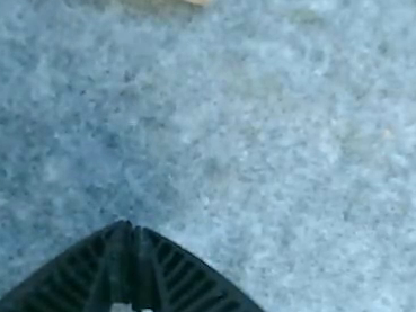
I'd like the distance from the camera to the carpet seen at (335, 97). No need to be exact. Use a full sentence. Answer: The camera is separated from the carpet seen at (335, 97) by 0.14 m.
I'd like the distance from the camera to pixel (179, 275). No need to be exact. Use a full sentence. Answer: The camera is separated from pixel (179, 275) by 0.10 m.
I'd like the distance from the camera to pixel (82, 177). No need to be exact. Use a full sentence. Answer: The camera is separated from pixel (82, 177) by 0.12 m.
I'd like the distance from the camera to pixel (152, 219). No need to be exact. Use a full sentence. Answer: The camera is separated from pixel (152, 219) by 0.13 m.
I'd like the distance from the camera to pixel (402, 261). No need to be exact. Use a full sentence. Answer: The camera is separated from pixel (402, 261) by 0.14 m.
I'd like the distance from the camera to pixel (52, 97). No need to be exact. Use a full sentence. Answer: The camera is separated from pixel (52, 97) by 0.12 m.
